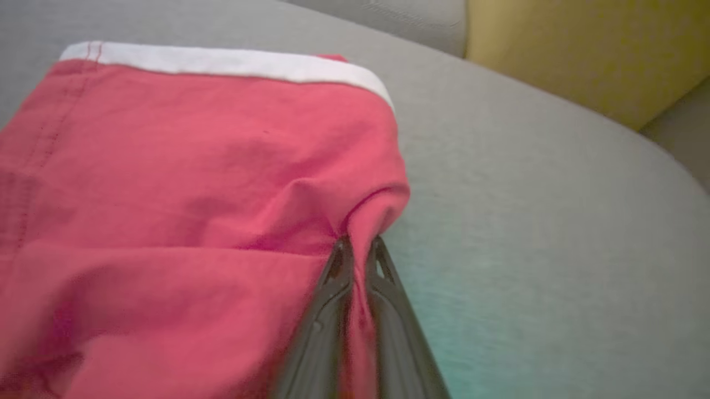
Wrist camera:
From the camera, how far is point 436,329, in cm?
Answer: In this image, the depth of point 436,329 is roughly 12.8 centimeters.
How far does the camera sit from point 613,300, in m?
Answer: Point 613,300 has a depth from the camera of 0.154 meters.
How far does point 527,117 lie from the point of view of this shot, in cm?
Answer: From the lens, point 527,117 is about 24.0 centimeters away.
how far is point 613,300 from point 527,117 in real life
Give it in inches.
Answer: As the crow flies, point 527,117 to point 613,300 is 6.5 inches.
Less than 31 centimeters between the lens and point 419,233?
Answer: Yes.
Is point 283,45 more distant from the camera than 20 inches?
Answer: No.
